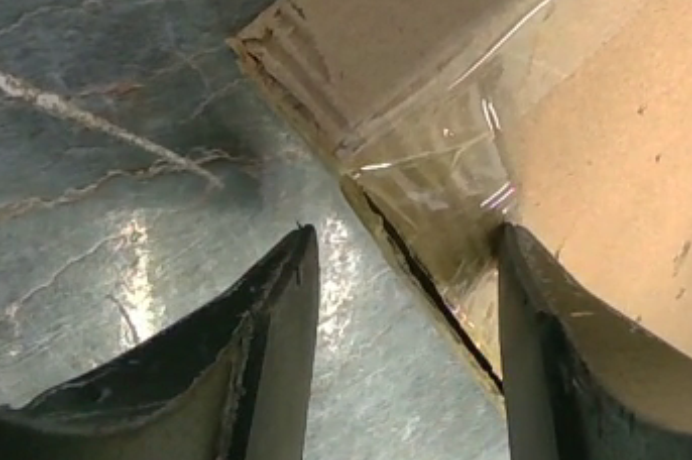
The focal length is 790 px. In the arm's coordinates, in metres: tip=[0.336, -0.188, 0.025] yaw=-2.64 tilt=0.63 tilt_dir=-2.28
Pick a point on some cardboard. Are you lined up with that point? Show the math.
Cardboard: at (608, 41)
Going straight down, the gripper lands at: (403, 248)
Gap right in the image ≈ 0.032 m
Gap up in the image ≈ 0.041 m
Image right, in the arm's axes = (cos(yaw), sin(yaw)) = (cos(-2.64), sin(-2.64)) = (-0.877, -0.481)
Image up, in the arm's axes = (-sin(yaw), cos(yaw)) = (0.481, -0.877)
Move = gap right · image right + gap up · image up = 0.032 · (-0.877, -0.481) + 0.041 · (0.481, -0.877) = (-0.008, -0.051) m
New position = tip + move = (0.336, -0.188) + (-0.008, -0.051) = (0.328, -0.239) m
Length of the move = √((-0.008)² + (-0.051)²) = 0.052 m
Lined up (within 0.02 m)? 0.052 ≥ 0.02, so no
